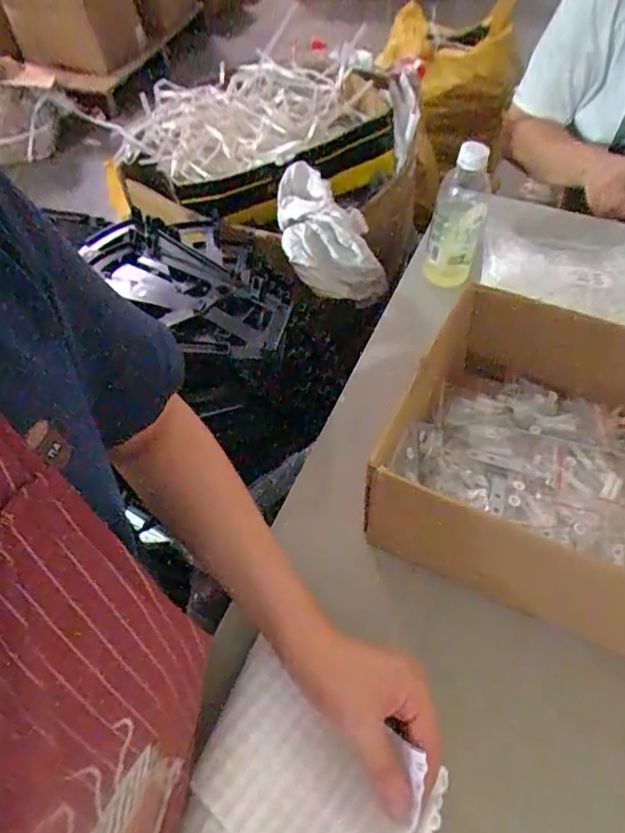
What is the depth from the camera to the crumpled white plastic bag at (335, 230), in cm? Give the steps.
Edges: (301, 161), (356, 303)
True size parallel to the image plane ≈ 21.0 cm
Size in the image = √((356 - 301)² + (303 - 161)²) = 152 px
Focal length ≈ 550 px
Depth = focal length · true size / size in the image = 550 · 21.0 / 152 = 76.0 cm
